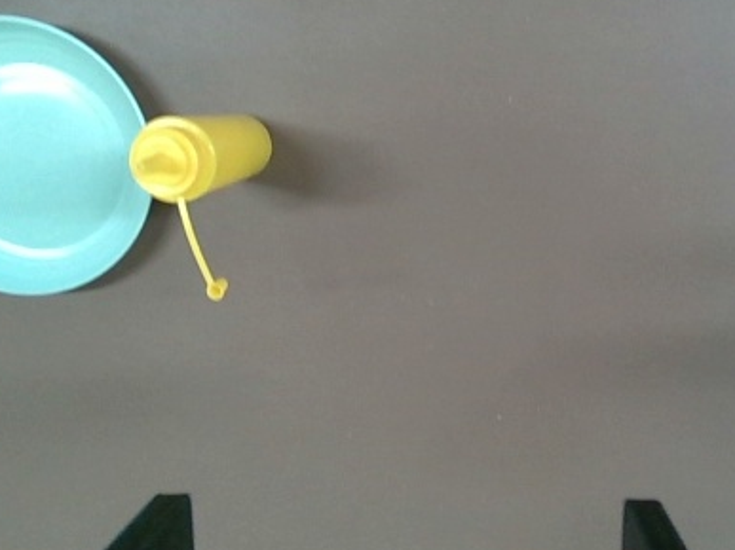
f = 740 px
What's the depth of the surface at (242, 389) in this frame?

60.6 cm

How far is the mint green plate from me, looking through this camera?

57.2 cm

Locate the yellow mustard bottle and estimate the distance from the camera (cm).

(198, 152), 41.6 cm

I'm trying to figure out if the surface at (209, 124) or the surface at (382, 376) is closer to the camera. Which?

The surface at (209, 124)

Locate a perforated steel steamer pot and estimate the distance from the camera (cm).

I can't see the perforated steel steamer pot here.

